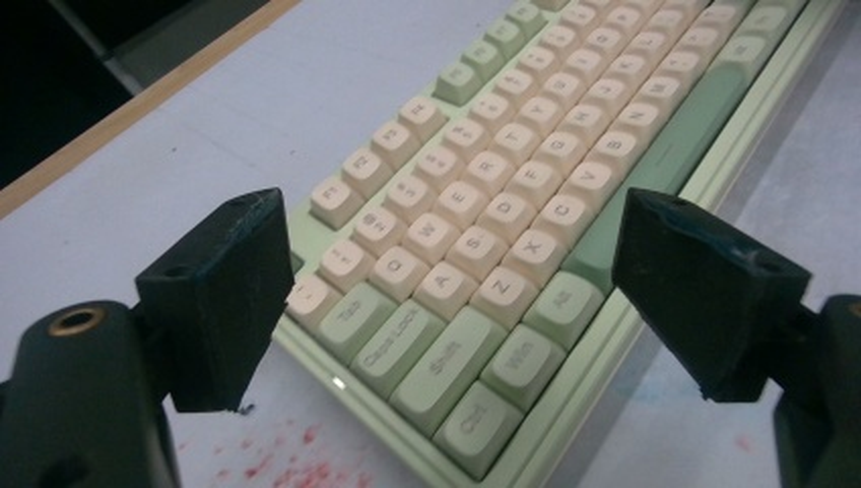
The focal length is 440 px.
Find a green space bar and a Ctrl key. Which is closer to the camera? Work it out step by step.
Green space bar: pixel (671, 157), depth ≈ 16.3 cm
Ctrl key: pixel (482, 421), depth ≈ 12.6 cm
Compare the depths: 12.6 < 16.3
Closer: Ctrl key
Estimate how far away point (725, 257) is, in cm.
7.4
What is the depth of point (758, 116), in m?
0.174
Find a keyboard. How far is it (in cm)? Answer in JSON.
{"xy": [461, 326], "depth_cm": 14.4}
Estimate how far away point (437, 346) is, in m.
0.142
